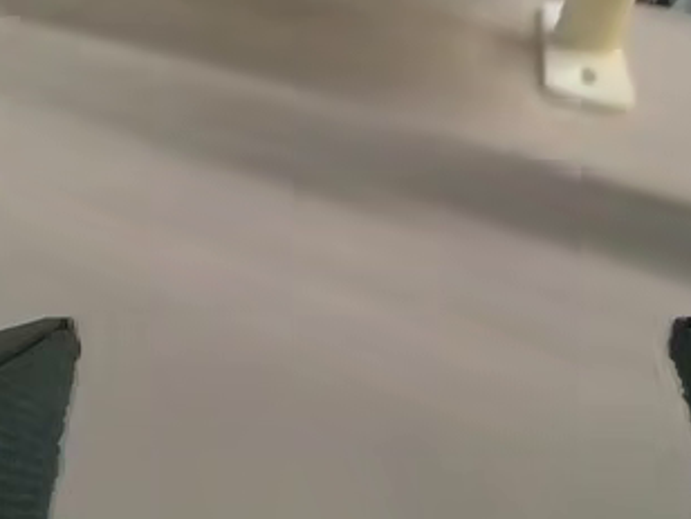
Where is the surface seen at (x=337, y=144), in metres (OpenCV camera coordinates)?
(-0.003, -0.041, 0.317)

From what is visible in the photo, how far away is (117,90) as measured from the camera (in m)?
0.32

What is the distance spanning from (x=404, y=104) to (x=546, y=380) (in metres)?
0.18

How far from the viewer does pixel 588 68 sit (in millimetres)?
438

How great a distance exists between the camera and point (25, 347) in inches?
3.36

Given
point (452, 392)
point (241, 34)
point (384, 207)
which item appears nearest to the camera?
point (452, 392)

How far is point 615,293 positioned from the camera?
26.2 cm

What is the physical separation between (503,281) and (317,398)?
0.08 meters

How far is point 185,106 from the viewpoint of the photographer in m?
0.32

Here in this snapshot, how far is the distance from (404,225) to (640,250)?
0.261 feet

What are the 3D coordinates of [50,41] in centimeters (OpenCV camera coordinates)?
(-12.0, -8.9, 35.5)

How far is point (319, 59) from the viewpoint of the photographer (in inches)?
15.54

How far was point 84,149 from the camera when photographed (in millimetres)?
278

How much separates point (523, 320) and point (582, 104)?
0.20m

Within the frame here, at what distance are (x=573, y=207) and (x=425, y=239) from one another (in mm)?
69

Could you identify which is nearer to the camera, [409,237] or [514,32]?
[409,237]

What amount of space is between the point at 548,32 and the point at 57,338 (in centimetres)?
43.9

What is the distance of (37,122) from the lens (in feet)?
0.95

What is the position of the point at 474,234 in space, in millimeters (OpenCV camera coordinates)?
(39, -8, 277)

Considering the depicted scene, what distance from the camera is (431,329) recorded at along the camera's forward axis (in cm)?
22.5

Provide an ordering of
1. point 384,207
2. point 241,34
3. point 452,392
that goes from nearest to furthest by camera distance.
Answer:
1. point 452,392
2. point 384,207
3. point 241,34

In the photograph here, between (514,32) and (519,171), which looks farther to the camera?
(514,32)
